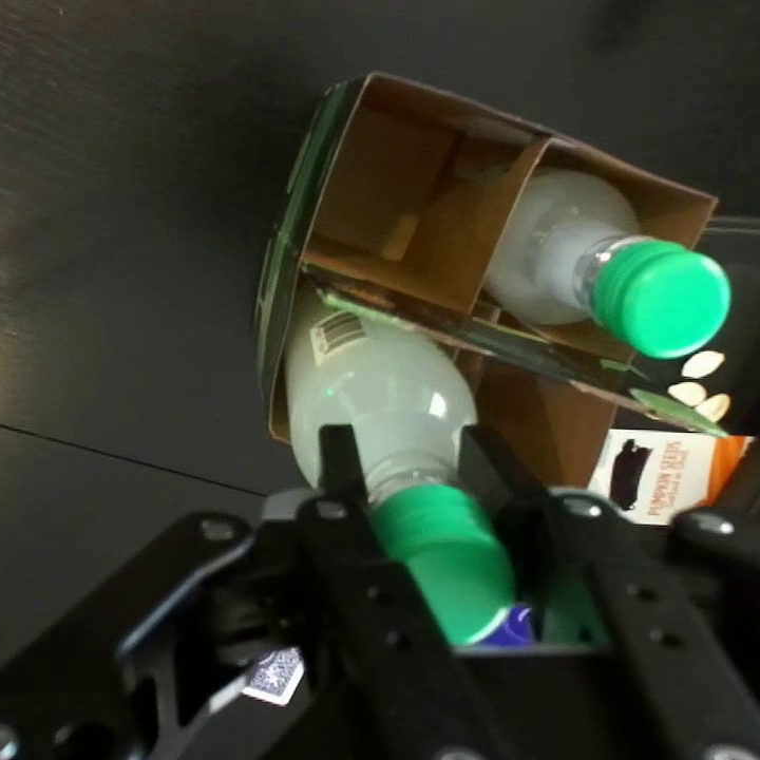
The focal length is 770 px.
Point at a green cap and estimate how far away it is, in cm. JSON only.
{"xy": [662, 286], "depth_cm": 18.1}
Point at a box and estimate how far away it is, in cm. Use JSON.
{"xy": [418, 162], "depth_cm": 31.5}
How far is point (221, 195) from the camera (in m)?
0.326
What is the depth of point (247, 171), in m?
0.323
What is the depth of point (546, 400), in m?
0.282
